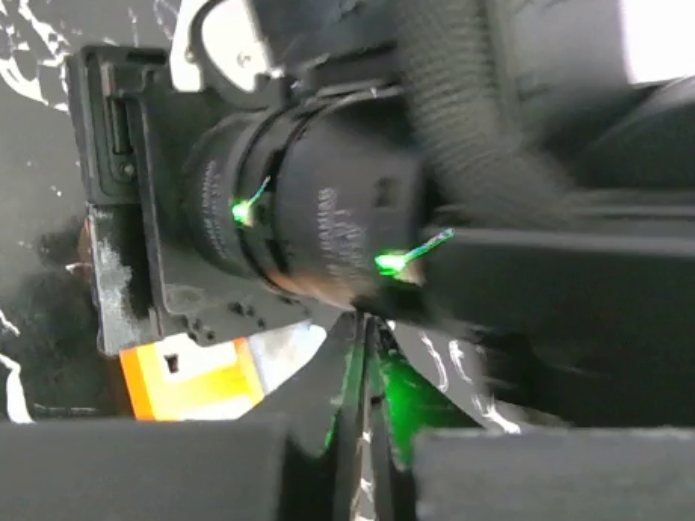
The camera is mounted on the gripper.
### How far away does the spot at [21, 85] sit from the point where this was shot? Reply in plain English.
Relative to the camera, the spot at [21, 85] sits at a depth of 12 in.

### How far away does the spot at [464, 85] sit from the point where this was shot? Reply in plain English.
Relative to the camera, the spot at [464, 85] sits at a depth of 4 in.

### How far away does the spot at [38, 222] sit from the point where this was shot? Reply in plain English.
Relative to the camera, the spot at [38, 222] sits at a depth of 11 in.

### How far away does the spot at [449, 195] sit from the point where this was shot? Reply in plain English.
Relative to the camera, the spot at [449, 195] sits at a depth of 4 in.

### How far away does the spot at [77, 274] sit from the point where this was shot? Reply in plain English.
Relative to the camera, the spot at [77, 274] sits at a depth of 11 in.

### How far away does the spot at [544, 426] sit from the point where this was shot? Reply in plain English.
Relative to the camera, the spot at [544, 426] sits at a depth of 3 in.

